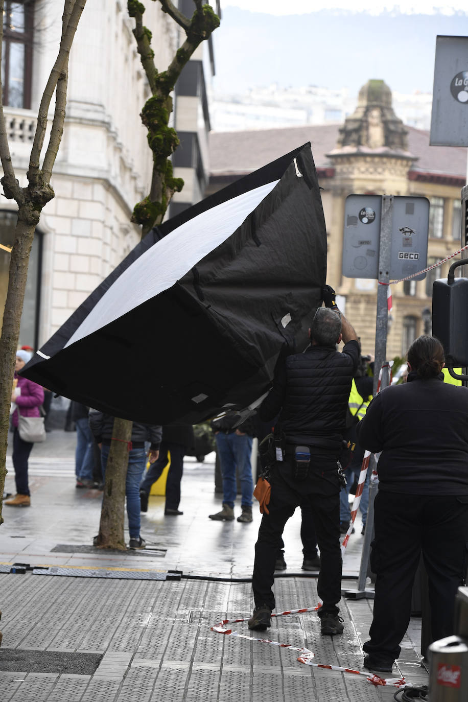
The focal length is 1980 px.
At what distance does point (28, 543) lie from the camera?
61.0 ft

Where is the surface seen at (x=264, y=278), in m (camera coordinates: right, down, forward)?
(0.18, -0.44, 12.01)

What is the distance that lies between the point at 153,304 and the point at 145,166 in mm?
62231

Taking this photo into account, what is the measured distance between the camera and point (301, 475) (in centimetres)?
1250

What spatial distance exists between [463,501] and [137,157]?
5609 cm

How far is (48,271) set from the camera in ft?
157

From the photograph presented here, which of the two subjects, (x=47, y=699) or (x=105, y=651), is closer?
(x=47, y=699)

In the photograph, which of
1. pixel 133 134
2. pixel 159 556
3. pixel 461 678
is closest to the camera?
pixel 461 678

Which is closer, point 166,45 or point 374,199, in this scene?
point 374,199

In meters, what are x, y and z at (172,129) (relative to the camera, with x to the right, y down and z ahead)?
(-0.57, -2.06, 18.40)

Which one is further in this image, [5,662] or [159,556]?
[159,556]

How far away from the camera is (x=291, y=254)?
40.7 ft

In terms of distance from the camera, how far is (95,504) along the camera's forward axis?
80.4 ft

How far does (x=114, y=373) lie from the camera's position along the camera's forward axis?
12.5 metres

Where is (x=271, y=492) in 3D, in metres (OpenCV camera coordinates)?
(0.24, 0.91, 12.77)

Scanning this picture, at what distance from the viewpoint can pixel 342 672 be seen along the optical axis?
11101 millimetres

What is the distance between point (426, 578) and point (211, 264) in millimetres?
2188

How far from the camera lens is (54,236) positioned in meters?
47.8

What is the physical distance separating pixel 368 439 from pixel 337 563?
1.73 meters

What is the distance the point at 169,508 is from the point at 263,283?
1148cm

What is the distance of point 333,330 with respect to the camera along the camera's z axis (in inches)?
505

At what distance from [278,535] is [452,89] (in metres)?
5.12

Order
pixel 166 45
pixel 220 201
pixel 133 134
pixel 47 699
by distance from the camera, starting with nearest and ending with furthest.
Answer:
pixel 47 699 → pixel 220 201 → pixel 133 134 → pixel 166 45
